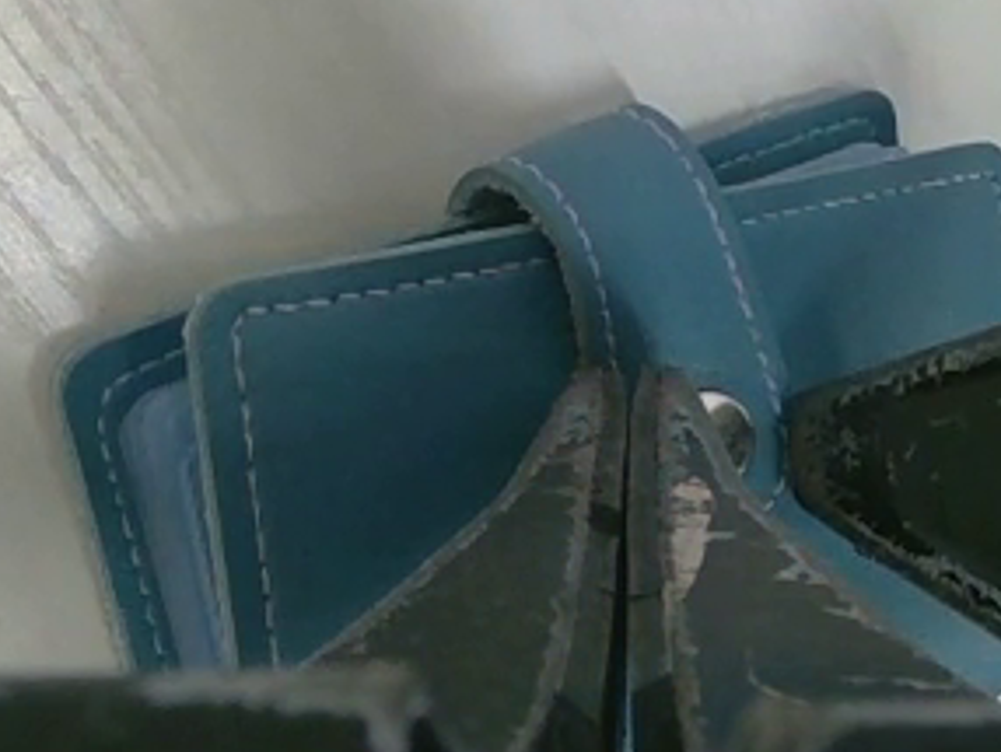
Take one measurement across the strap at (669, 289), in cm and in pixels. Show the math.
True size ≈ 3.6 cm
Edge pixels: (541, 139), (778, 415)
Apparent size = sqrt((778 - 541)^2 + (415 - 139)^2) = 364 px
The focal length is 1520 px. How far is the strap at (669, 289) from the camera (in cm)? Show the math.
Distance = focal length * true size / apparent size = 1520 * 3.6 / 364 = 15.0 cm
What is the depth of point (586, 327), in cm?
14.1
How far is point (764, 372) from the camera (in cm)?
14.8
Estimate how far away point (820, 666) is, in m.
0.08
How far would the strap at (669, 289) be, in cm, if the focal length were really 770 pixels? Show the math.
Distance = focal length * true size / apparent size = 770 * 3.6 / 364 = 7.6 cm
